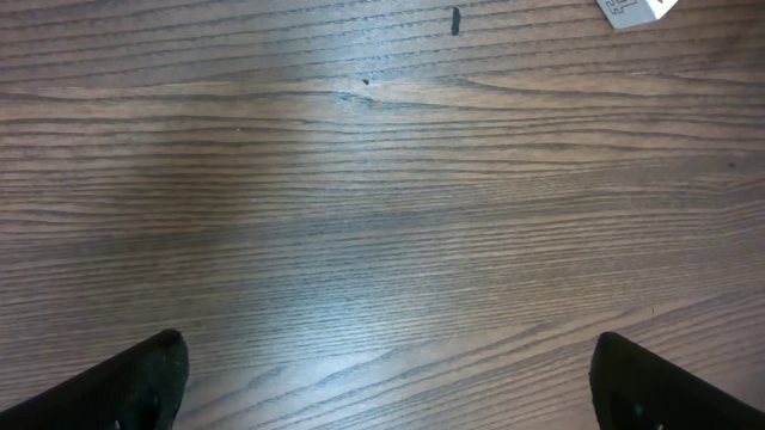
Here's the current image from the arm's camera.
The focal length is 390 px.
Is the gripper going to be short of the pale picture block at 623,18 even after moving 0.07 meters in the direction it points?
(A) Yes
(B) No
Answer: (A) Yes
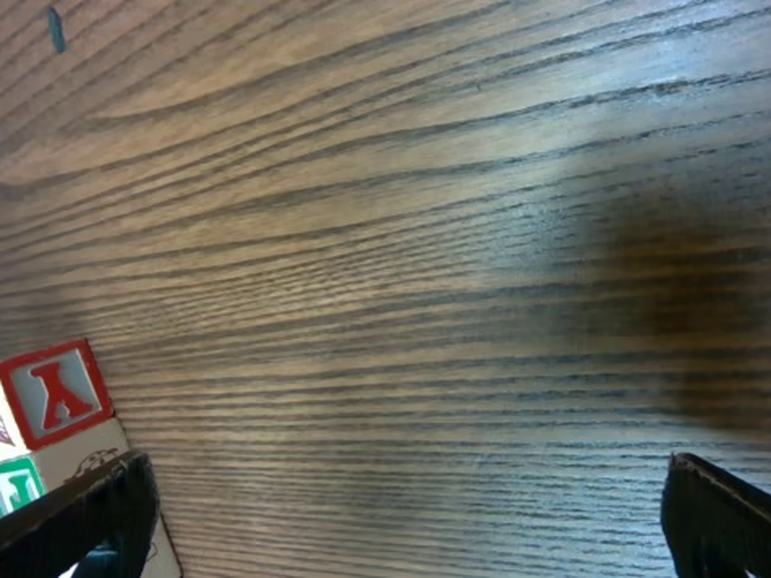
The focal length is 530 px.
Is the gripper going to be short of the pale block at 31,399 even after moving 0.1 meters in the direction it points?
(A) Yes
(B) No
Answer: (B) No
